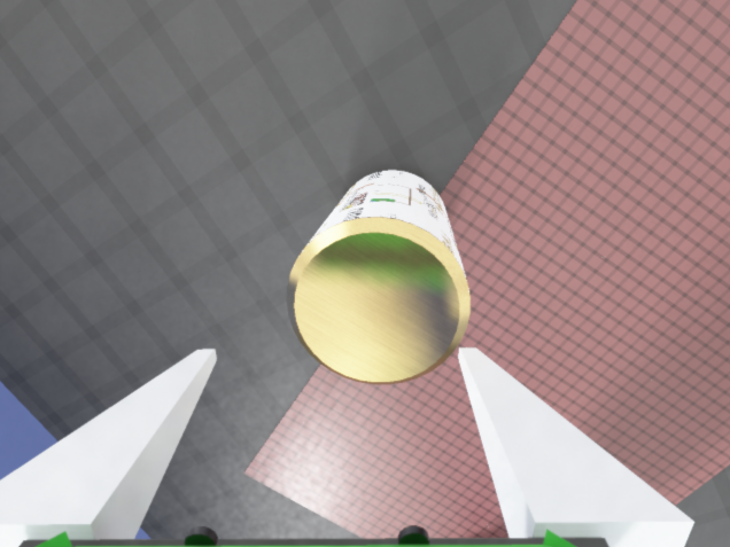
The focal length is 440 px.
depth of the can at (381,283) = 15cm
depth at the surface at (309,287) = 15cm
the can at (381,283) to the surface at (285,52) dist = 16cm
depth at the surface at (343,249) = 15cm
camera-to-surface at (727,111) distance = 23cm
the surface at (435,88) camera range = 24cm
